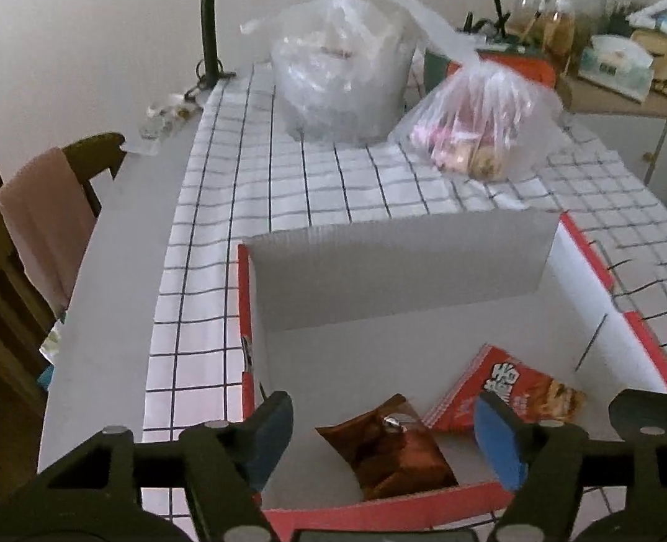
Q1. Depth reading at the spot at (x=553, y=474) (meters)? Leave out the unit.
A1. 0.07

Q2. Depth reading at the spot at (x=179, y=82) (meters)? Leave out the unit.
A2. 0.94

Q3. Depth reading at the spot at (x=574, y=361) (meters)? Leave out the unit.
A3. 0.38

